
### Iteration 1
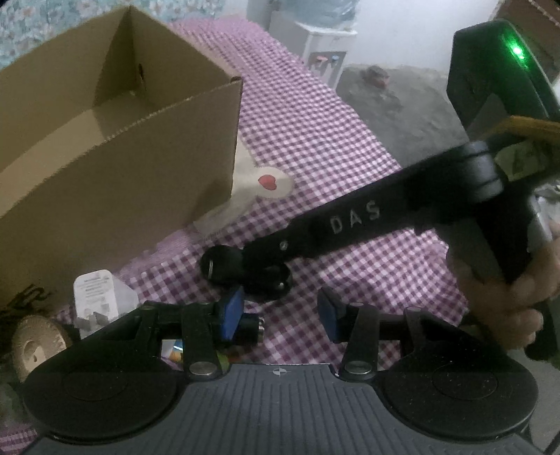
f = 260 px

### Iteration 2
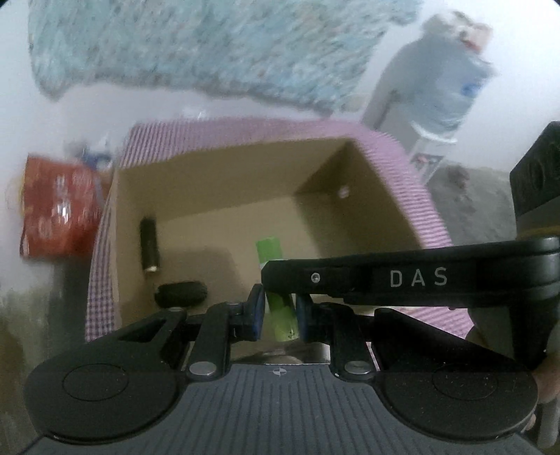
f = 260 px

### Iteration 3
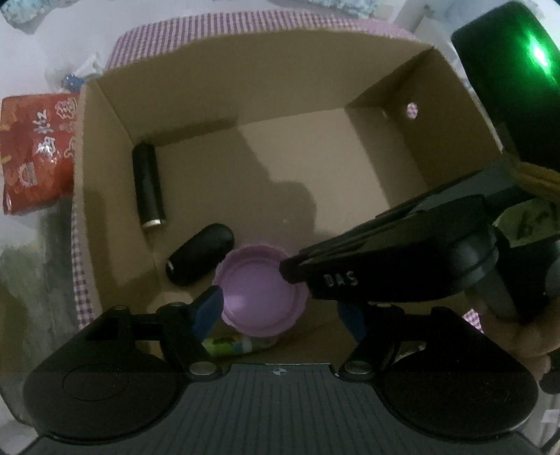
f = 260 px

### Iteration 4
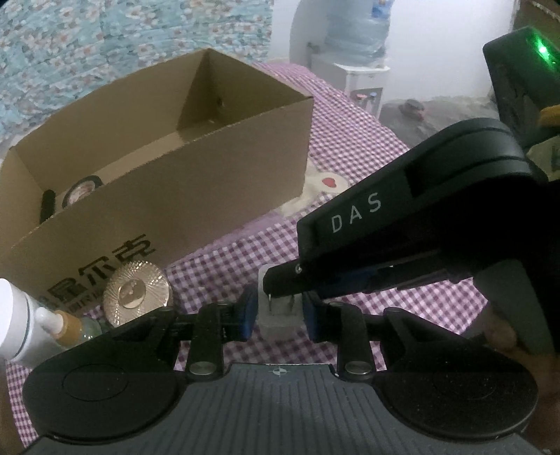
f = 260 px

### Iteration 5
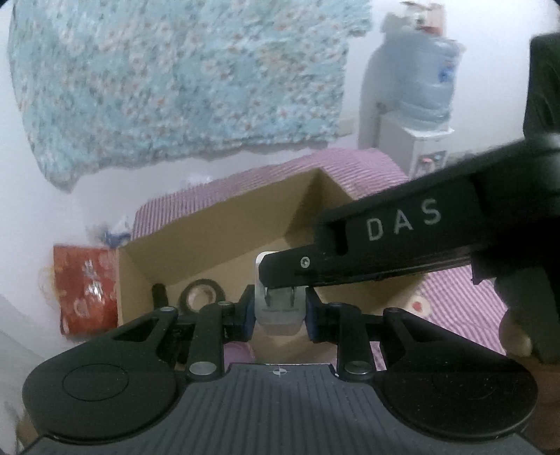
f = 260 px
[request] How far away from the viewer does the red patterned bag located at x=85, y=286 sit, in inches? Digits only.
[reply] 23.4
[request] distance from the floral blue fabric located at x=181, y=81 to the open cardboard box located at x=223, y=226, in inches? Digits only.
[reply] 25.6
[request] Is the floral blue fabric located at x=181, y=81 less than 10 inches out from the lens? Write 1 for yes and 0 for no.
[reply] 0
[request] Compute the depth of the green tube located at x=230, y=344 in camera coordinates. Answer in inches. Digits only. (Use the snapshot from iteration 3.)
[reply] 7.3
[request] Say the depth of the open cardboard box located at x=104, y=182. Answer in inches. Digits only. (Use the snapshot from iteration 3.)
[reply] 5.1
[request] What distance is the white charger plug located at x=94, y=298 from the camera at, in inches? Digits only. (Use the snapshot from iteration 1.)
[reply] 4.4
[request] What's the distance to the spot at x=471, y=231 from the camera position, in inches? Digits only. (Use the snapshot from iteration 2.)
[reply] 44.6
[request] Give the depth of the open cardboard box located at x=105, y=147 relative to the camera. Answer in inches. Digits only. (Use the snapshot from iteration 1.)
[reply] 3.2
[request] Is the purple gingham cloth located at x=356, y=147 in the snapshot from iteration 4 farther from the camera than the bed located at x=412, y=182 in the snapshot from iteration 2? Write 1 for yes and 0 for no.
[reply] 0
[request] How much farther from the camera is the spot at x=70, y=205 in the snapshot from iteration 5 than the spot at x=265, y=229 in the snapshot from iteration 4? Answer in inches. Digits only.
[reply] 23.6
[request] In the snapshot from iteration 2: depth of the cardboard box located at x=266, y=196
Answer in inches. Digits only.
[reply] 14.5
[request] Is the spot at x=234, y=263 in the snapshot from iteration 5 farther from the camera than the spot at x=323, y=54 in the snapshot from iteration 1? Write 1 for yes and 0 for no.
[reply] 0
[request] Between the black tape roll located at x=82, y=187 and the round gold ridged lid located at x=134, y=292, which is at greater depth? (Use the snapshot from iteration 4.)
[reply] black tape roll
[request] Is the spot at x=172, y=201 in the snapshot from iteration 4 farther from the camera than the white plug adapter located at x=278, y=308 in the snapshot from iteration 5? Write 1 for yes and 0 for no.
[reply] 1
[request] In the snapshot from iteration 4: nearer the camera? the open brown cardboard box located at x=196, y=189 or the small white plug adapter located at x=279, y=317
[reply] small white plug adapter
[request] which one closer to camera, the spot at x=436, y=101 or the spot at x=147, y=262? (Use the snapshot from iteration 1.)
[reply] spot at x=147, y=262
